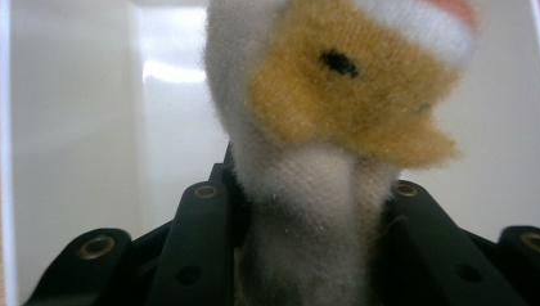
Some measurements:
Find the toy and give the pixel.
x=345, y=95

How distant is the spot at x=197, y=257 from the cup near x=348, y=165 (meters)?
No cup in view, so I can't say.

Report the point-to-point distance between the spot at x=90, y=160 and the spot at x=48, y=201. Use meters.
Estimated: 0.033 m.

